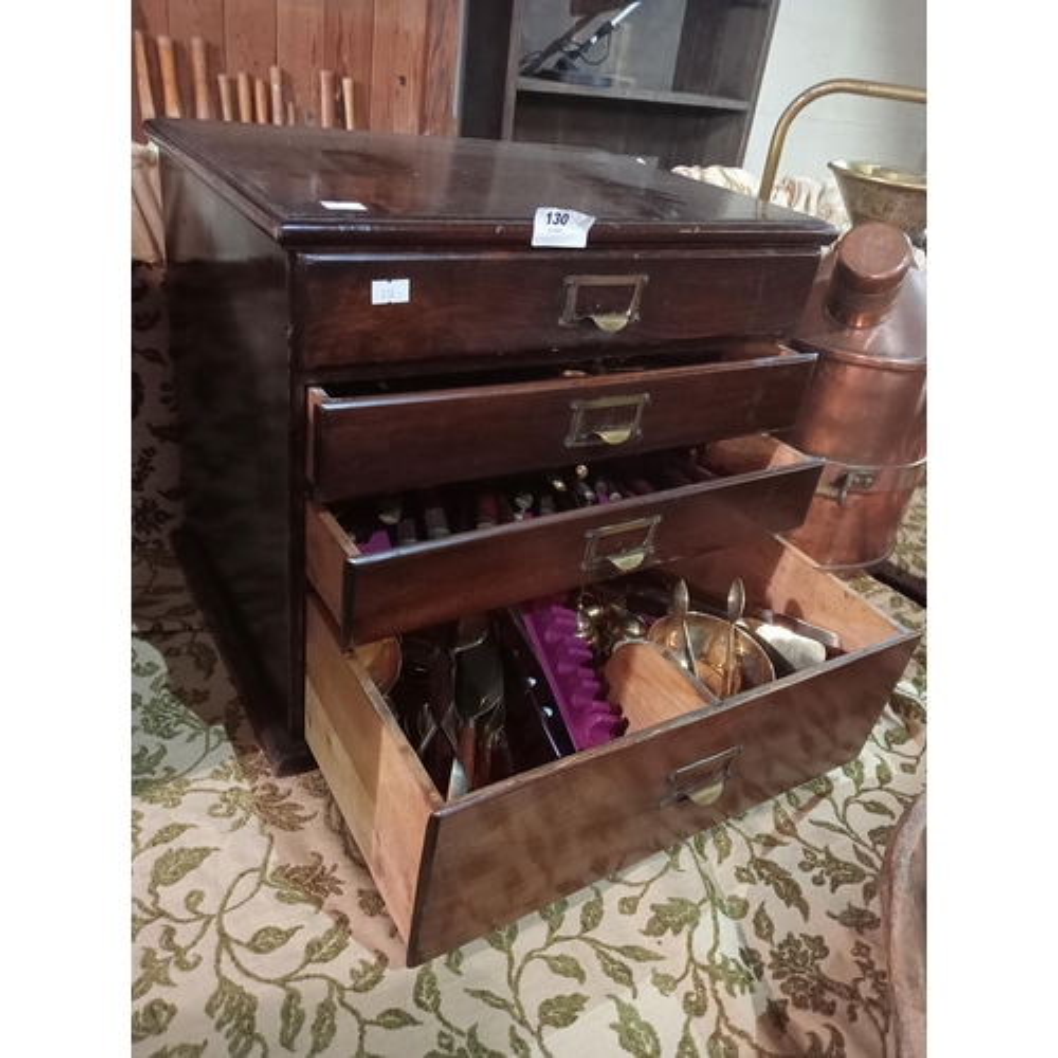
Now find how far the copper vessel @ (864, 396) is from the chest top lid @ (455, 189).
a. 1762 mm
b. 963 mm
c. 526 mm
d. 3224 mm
c
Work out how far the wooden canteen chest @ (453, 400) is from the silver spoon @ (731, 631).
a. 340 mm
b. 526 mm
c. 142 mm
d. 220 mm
a
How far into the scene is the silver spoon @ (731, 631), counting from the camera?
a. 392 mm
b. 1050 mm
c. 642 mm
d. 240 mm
b
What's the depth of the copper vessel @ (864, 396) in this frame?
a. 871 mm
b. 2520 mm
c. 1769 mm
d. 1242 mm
d
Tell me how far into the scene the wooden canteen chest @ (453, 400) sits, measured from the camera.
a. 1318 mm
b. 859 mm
b
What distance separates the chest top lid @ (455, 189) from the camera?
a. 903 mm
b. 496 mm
a
